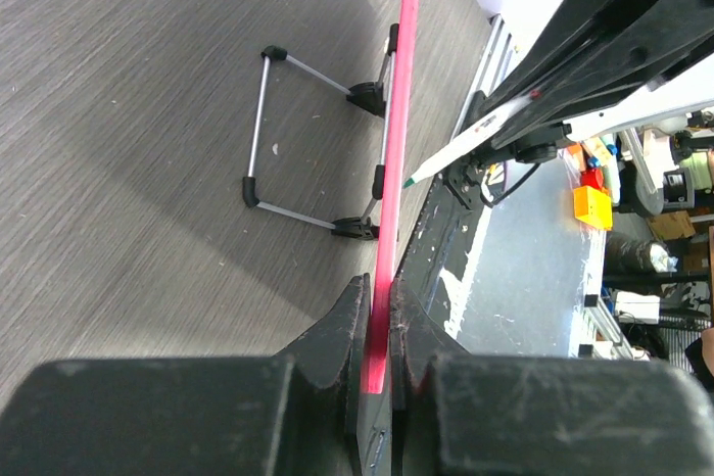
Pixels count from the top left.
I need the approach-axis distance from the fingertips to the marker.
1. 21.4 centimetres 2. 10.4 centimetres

2

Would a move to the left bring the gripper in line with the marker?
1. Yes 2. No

2

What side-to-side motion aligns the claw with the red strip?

0.3 centimetres to the right

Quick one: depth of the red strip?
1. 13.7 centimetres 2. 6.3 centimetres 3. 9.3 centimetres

1

